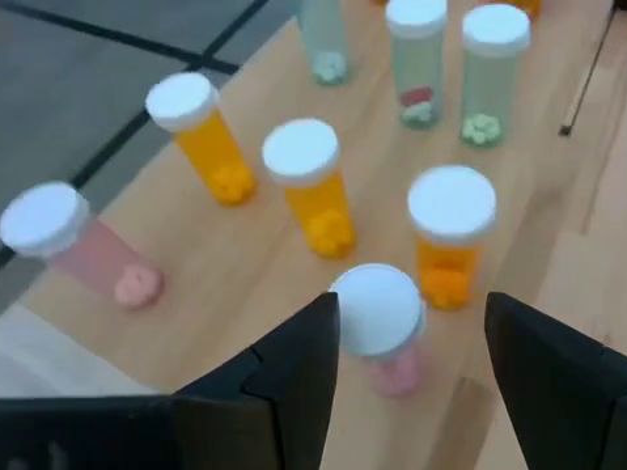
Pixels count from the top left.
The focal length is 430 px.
Question: Depth comparison between the white cap at (45, 217) and the translucent pink medicine bottle at (382, 305): which is farther?
A) the translucent pink medicine bottle B) the white cap
Answer: B)

Question: Please tell me the depth of the small orange bottle at (181, 102) as seen from the camera.
A) 24 cm B) 16 cm
Answer: B)

Question: Quick check: width of the white cap at (45, 217)?
A) 1 cm B) 3 cm
Answer: B)

